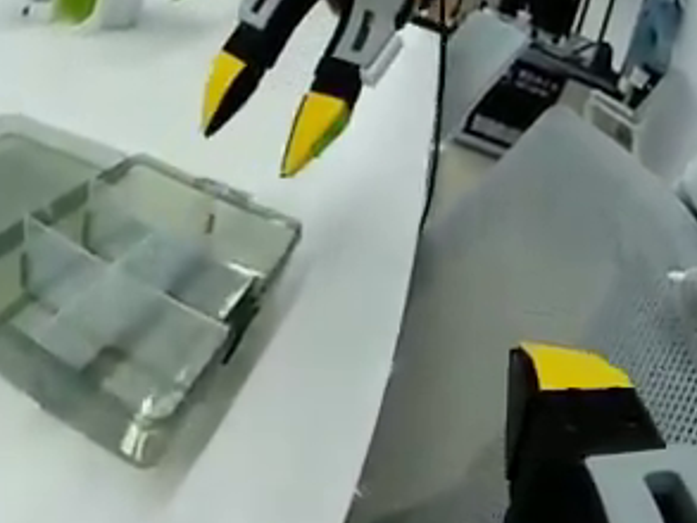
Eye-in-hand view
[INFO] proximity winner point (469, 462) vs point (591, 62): Point (469, 462)
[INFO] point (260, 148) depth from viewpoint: 45.8 centimetres
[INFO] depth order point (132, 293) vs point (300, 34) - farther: Point (300, 34)
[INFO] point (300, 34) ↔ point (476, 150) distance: 228.4 centimetres
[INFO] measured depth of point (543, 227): 30.7 centimetres
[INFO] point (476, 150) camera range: 302.4 centimetres
